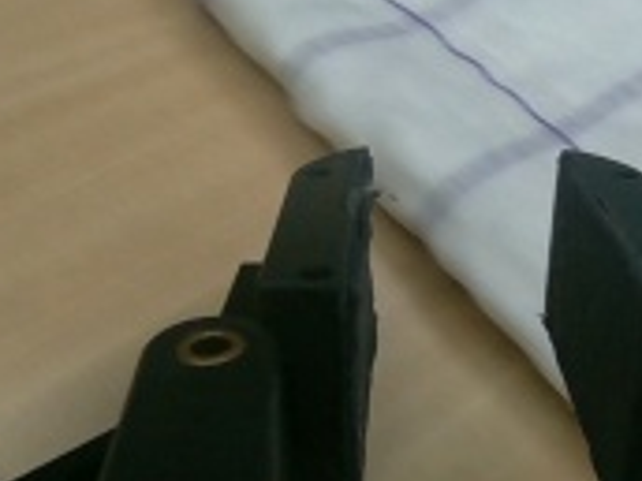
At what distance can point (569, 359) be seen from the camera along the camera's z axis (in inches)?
3.66

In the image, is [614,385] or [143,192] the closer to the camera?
[614,385]

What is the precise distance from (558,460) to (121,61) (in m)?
0.128

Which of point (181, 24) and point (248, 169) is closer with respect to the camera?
point (248, 169)

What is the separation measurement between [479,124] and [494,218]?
0.094 feet

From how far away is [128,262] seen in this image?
160mm

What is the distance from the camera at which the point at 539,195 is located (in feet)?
0.544

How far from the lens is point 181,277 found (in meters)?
0.159

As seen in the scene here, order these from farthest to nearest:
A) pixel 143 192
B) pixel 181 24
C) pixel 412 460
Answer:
pixel 181 24, pixel 143 192, pixel 412 460

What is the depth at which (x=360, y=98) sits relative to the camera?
174 millimetres

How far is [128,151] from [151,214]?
0.68 inches

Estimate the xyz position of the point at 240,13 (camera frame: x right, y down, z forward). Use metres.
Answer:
(-0.018, -0.052, 0.184)

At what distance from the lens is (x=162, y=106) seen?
0.595 feet

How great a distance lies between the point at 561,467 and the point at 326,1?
0.117 metres

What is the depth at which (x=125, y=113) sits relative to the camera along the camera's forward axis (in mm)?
180

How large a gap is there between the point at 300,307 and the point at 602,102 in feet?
0.447

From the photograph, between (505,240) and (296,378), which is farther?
(505,240)

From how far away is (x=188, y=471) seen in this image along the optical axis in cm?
6.0

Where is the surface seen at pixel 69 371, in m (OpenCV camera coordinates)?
(-0.044, 0.023, 0.148)

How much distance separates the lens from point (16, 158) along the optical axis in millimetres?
172

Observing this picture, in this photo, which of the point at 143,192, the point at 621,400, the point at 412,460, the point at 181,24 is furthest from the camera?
the point at 181,24

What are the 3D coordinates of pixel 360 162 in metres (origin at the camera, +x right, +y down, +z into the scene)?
(0.005, -0.010, 0.103)
